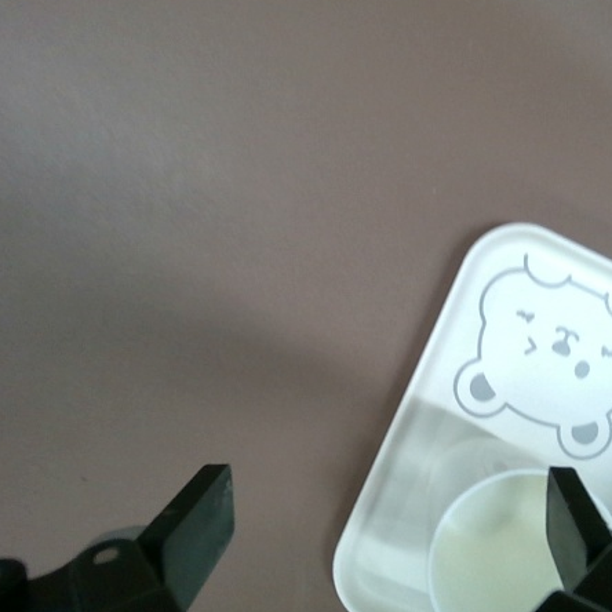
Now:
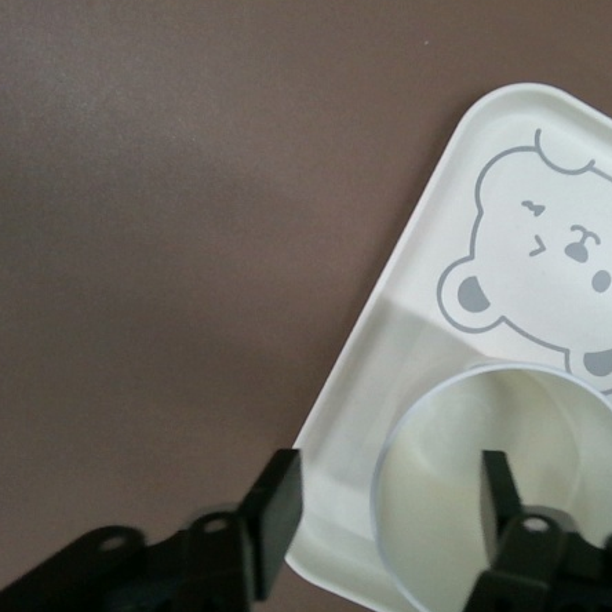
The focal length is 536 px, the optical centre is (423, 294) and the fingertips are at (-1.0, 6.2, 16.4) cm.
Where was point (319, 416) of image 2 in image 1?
[367, 493]
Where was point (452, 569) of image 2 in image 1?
out of view
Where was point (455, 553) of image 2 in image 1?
[495, 601]
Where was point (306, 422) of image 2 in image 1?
[359, 498]
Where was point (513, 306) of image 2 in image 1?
[514, 394]
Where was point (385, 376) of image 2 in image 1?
[416, 458]
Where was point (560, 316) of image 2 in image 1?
[551, 399]
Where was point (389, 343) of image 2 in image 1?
[418, 432]
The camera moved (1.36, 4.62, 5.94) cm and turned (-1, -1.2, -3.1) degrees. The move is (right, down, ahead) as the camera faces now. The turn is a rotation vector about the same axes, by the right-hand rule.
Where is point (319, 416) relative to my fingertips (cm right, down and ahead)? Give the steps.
Same point in image 1: (367, 493)
Lens distortion: small
Corrected for the turn = (367, 493) rotated by (1, 1.2, 3.1) degrees = (368, 479)
Parallax in y = 479 - 416 = 63 px
Pixels from centre = 479 - 294 = 185 px
Depth = (focal length * move down - pixels from centre * move ahead) / parallax = (536 * 4.62 - 185 * 5.94) / 63 = (2476.32 - 1098.9) / 63 = 1377.42 / 63 = 21.9 cm
Right of the camera = (x - centre x) * depth / focal length = (319 - 423) * 21.9 / 536 = -4.2 cm
Down from the camera = (y - centre y) * depth / focal length = (416 - 294) * 21.9 / 536 = 5.0 cm
From the fingertips = (right, down, depth) - fingertips = (-4.2, 5.0, 21.9) - (-1.0, 6.2, 16.4) = (-3.2, -1.2, 5.5) cm
Between the fingers? no
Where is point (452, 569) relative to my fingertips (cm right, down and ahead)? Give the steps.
Same point in image 1: out of view, so can't triangulate
Depth: about 17.7 cm
Right of the camera = (x - centre x) * depth / focal length = (452 - 423) * 17.7 / 536 = 1.0 cm
Down from the camera = (y - centre y) * depth / focal length = (569 - 294) * 17.7 / 536 = 9.1 cm
From the fingertips = (right, down, depth) - fingertips = (1.0, 9.1, 17.7) - (-1.0, 6.2, 16.4) = (2.0, 2.9, 1.3) cm
Between the fingers? no
